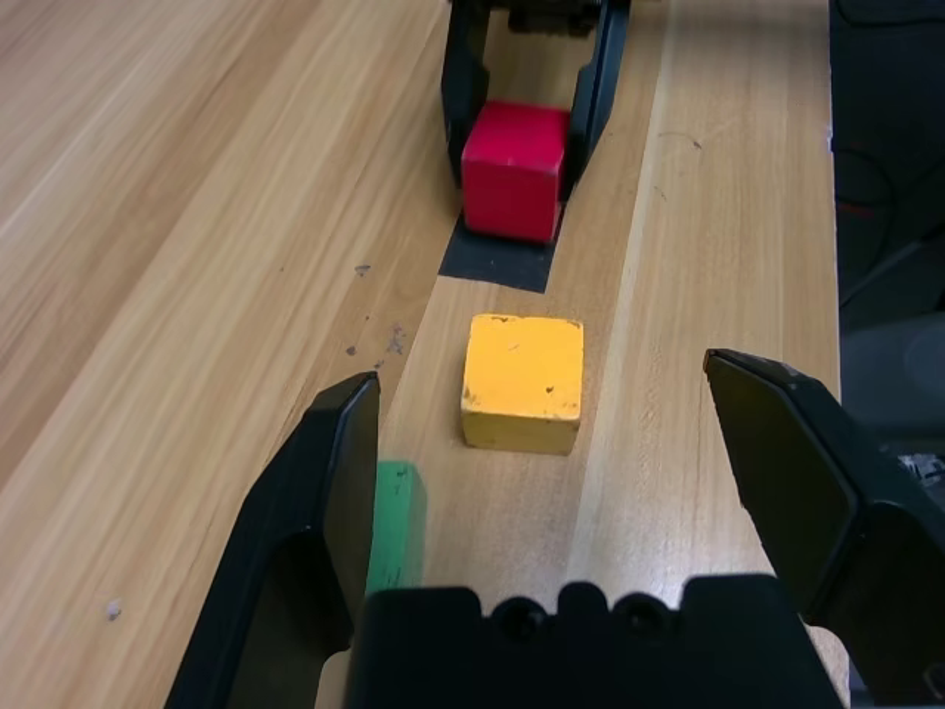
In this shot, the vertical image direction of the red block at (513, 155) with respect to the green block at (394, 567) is up.
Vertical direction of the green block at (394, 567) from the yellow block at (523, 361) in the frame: down
